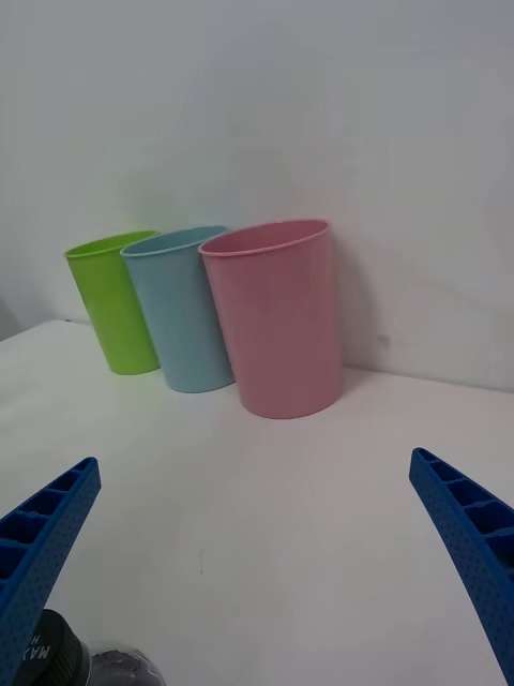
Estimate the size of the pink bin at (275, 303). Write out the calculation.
Real size ≈ 26.2 cm
Edges: (260, 225), (312, 412)
Size in pixels = √((312 − 260)² + (412 − 225)²) = 194 px
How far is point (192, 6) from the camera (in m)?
0.533
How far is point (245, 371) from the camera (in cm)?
54.1
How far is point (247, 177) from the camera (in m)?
0.595
